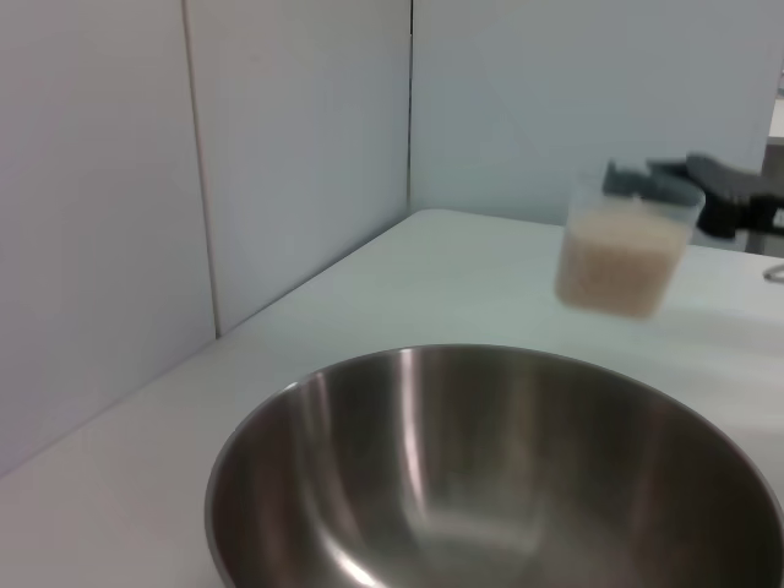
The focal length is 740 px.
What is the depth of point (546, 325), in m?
0.624
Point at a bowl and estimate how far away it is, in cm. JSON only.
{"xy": [447, 466], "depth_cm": 40.8}
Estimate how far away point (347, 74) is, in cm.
72.1
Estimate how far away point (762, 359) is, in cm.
57.0
